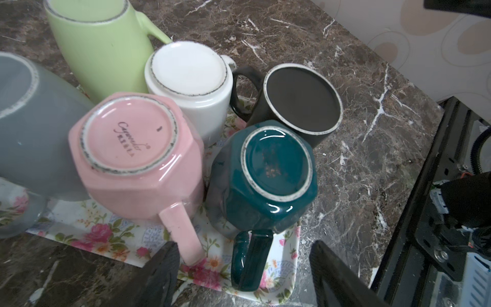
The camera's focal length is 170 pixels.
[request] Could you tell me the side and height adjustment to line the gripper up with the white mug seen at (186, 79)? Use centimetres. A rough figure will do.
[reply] 5 centimetres to the left, 7 centimetres up
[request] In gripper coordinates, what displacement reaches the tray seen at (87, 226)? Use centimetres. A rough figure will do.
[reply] 15 centimetres to the left, 4 centimetres down, 6 centimetres forward
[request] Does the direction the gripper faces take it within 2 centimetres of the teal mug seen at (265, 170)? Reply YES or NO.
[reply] NO
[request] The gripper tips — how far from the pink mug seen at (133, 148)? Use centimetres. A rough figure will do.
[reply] 8 centimetres
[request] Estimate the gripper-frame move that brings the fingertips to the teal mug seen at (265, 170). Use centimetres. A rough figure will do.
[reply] 1 centimetre to the right, 3 centimetres up, 3 centimetres forward
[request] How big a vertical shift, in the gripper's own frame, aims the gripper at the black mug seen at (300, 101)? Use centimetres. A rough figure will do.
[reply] 6 centimetres up
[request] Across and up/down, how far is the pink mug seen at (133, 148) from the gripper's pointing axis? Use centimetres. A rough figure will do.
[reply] 6 centimetres to the left, 5 centimetres up
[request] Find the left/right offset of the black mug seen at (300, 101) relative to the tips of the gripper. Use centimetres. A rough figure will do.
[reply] 5 centimetres to the right
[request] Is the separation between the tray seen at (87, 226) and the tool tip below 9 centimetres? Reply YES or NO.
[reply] NO
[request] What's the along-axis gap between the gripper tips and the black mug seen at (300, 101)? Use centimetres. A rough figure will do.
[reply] 10 centimetres
